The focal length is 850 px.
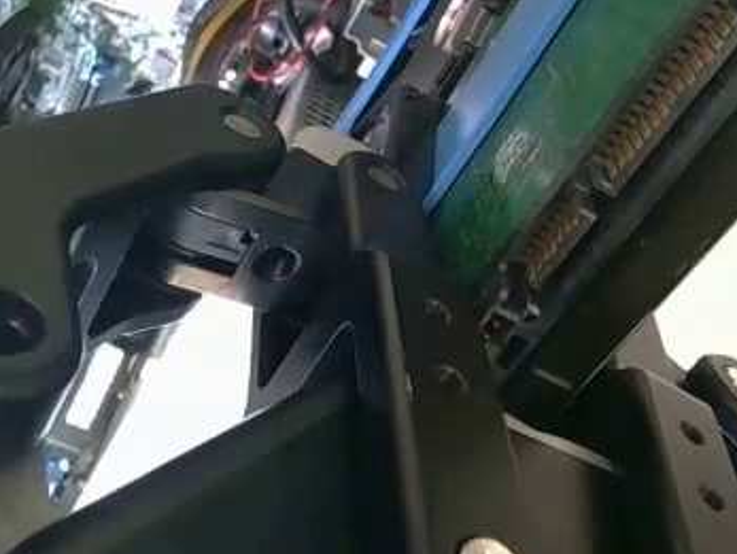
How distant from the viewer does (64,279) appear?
7.7cm

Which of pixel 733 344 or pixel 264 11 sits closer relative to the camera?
pixel 264 11

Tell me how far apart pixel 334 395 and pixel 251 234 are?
0.04 m

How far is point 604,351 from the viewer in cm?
10.7

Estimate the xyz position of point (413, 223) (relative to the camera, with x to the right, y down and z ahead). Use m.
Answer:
(0.006, -0.007, 0.111)

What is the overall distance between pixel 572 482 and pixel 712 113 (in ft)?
0.14

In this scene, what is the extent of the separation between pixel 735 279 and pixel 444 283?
447 mm

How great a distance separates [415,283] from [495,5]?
0.07m

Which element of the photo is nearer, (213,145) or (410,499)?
(410,499)

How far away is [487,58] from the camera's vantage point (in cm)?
13.4

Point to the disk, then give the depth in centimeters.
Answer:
(580, 83), 10.4 centimeters

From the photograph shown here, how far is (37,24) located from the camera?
1.294 feet

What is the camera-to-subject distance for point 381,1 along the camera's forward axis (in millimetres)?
251

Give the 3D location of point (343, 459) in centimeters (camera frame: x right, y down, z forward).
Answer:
(-0.2, 1.7, 8.0)

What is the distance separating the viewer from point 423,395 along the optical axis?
8.0 centimetres

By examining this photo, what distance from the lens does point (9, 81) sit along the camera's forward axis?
38.7 centimetres

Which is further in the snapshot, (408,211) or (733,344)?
(733,344)

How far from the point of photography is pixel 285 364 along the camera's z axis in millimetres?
109
